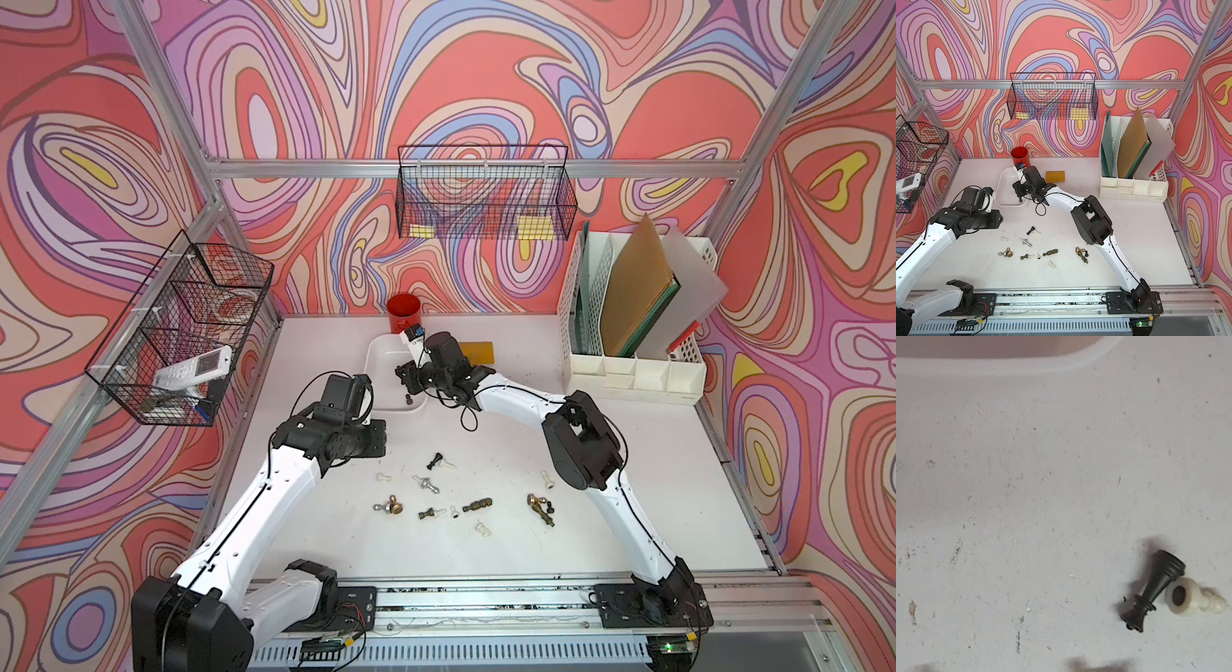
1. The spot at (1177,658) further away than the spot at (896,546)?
yep
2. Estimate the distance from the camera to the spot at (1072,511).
around 250 mm
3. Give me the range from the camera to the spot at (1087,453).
around 256 mm
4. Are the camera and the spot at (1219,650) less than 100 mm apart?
nope
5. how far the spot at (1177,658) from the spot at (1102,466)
around 107 mm
